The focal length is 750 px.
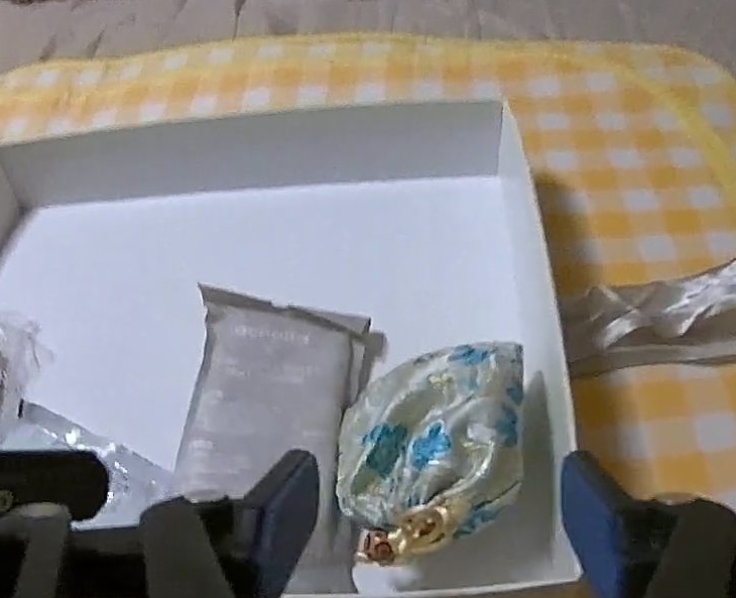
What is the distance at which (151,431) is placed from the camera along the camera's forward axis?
1.072 ft

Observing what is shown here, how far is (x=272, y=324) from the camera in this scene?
0.337 m

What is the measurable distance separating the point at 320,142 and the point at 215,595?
0.369 meters

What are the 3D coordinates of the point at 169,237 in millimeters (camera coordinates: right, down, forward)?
(-114, -34, 418)

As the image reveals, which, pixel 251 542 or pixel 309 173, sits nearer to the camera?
pixel 251 542

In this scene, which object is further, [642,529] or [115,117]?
[115,117]

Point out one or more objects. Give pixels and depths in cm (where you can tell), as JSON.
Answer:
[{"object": "floral pouch", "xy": [435, 433], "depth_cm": 25.3}, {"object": "silver satin band", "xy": [671, 321]}, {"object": "grey packet", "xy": [268, 386], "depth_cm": 31.1}, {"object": "white box", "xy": [249, 154], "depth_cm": 42.7}]

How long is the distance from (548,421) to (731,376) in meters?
0.097

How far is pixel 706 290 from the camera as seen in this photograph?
326 millimetres

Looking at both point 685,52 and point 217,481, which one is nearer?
point 217,481

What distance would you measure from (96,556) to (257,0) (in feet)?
2.067

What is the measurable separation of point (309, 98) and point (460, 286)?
207mm

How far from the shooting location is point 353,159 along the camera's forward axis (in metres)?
0.425

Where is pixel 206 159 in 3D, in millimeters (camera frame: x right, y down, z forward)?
(-96, -81, 431)

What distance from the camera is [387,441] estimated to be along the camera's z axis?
0.875ft

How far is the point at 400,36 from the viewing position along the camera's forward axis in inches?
21.49

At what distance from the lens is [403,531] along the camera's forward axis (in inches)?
9.39

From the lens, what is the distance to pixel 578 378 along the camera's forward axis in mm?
327
